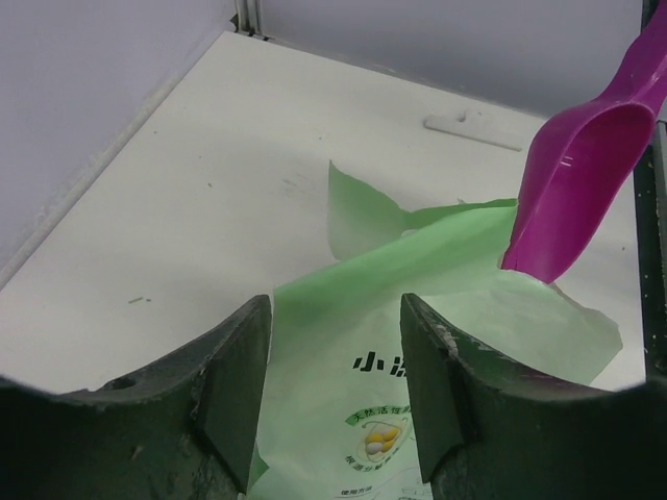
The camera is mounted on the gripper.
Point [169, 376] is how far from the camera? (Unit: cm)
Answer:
7.7 cm.
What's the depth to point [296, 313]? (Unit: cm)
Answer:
16.5 cm.
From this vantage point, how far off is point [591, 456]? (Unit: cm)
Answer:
4.2 cm.
